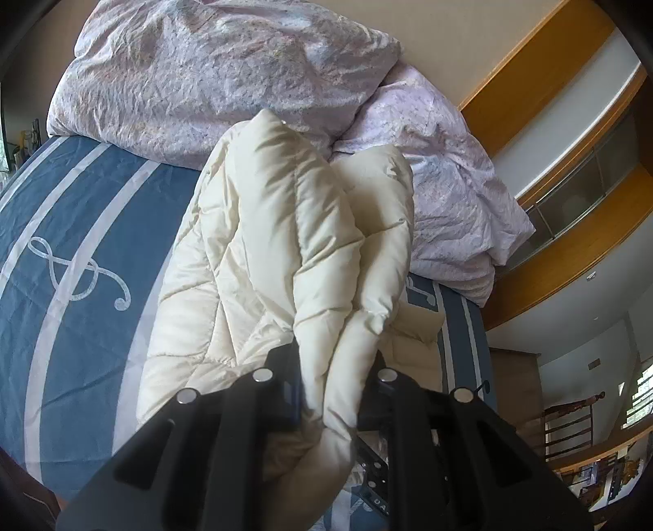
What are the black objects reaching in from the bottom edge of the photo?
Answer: Gripper jaws
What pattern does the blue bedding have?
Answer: It has pale stripes and a light looping, rope-like design.
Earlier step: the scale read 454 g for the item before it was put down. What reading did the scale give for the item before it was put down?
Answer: 454 g
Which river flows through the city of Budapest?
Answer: The Danube flows through Budapest.
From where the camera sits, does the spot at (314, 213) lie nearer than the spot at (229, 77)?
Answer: Yes.
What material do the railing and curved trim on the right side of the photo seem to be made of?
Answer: Wood
